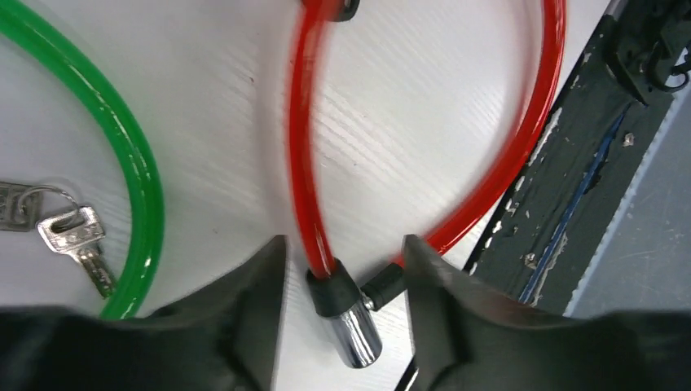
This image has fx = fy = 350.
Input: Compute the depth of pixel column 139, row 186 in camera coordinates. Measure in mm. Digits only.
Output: 138
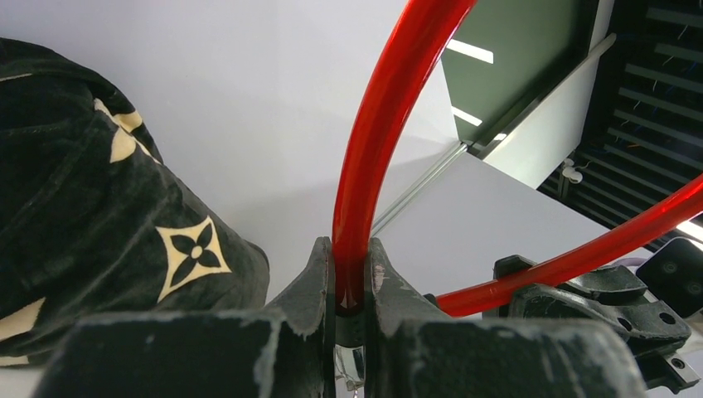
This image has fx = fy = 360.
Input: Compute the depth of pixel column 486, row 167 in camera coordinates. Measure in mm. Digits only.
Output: 1141
